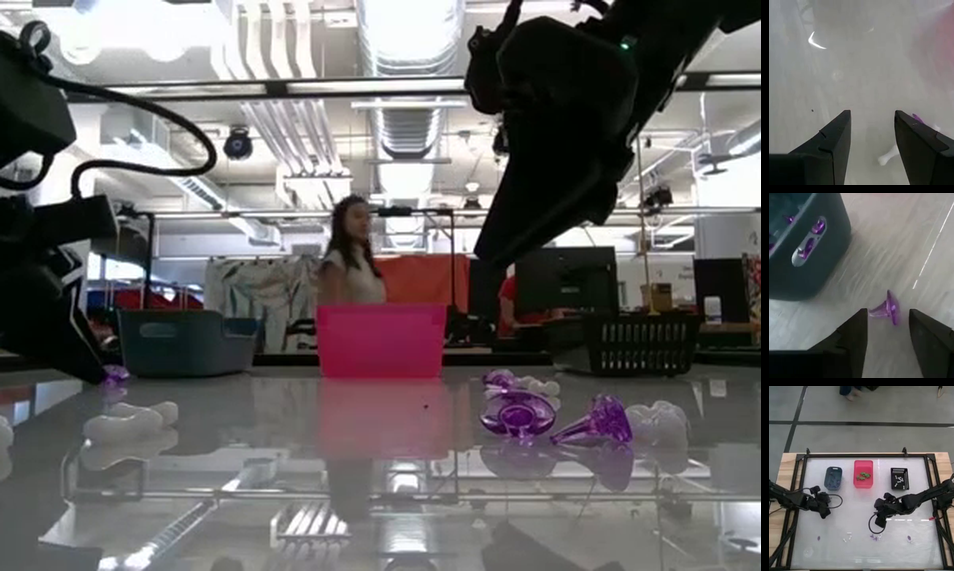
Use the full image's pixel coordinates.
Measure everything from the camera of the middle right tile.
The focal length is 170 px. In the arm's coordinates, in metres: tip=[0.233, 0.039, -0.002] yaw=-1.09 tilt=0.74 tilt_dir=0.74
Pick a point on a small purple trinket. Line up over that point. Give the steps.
Small purple trinket: at (887, 308)
Going straight down, the gripper lands at: (890, 317)
Offset right in the image ≈ -0.002 m
Offset up in the image ≈ 0.007 m
Image right, in the arm's axes = (cos(yaw), sin(yaw)) = (cos(-1.09), sin(-1.09)) = (0.462, -0.887)
Image up, in the arm's axes = (-sin(yaw), cos(yaw)) = (0.887, 0.462)
Move = offset right × image right + offset up × image up = -0.002 × (0.462, -0.887) + 0.007 × (0.887, 0.462) = (0.005, 0.005) m
New position = tip + move = (0.233, 0.039) + (0.005, 0.005) = (0.238, 0.044) m
Length of the move = √(0.005² + 0.005²) = 0.007 m
Lined up before the move (within 0.02 m)? 0.007 < 0.02, so yes
